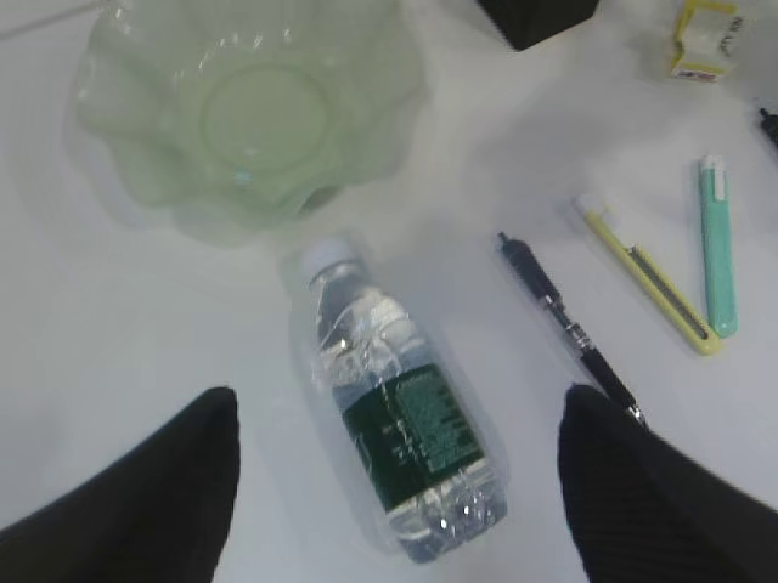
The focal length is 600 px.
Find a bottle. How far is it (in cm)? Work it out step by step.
Pixel: (428, 467)
Edge pixels: (316, 246), (463, 541)
Span in the image = √((463 - 316)² + (541 - 246)²) = 330 px
Actual span ≈ 17.4 cm
Distance from the camera = focal length · actual span / span in the image = 600 · 17.4 / 330 = 31.6 cm
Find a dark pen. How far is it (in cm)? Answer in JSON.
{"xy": [517, 252], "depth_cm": 38.6}
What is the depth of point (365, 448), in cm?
30.5
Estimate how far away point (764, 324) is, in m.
0.378
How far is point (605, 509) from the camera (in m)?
0.098
